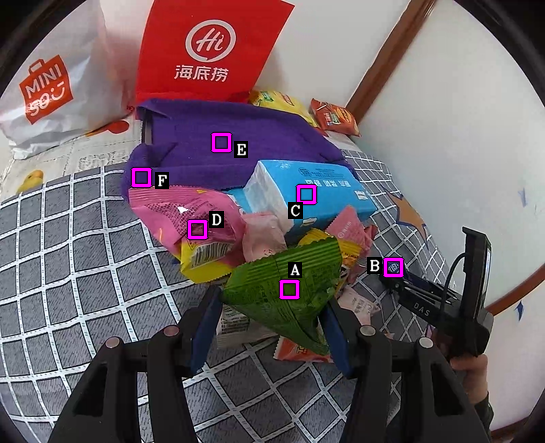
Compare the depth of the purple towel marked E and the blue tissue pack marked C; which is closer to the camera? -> blue tissue pack
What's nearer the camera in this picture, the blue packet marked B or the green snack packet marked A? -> green snack packet
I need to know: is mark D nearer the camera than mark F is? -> Yes.
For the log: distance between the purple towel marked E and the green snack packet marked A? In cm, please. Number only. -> 28.4
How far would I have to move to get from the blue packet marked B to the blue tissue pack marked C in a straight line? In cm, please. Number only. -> 16.9
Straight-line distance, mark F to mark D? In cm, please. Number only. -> 9.3
